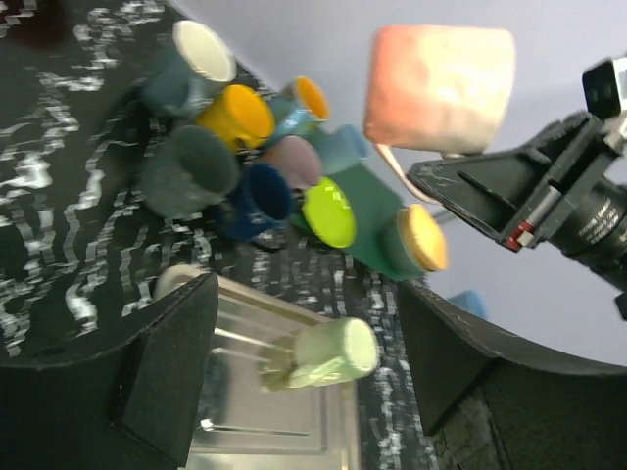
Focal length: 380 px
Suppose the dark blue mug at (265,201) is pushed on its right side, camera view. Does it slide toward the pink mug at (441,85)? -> No.
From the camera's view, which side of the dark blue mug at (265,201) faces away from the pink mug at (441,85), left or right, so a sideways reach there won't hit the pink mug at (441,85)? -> Left.
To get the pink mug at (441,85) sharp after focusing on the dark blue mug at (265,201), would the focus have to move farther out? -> No.
